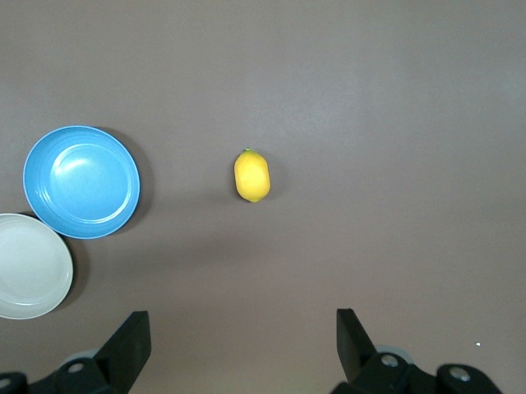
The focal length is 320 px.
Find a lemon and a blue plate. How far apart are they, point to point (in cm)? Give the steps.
Lemon: pixel (251, 167), depth ≈ 51.6 cm
Blue plate: pixel (80, 174), depth ≈ 55.6 cm
Difference in the image plane ≈ 30.1 cm
Depth difference = 55.6 − 51.6 = 4.0 cm
Distance = √(difference in the image plane² + depth difference²) = √(30.1² + 4.0²) = 30.4 cm
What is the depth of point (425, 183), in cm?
58.7
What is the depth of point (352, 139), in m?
0.571
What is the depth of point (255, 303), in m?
0.612
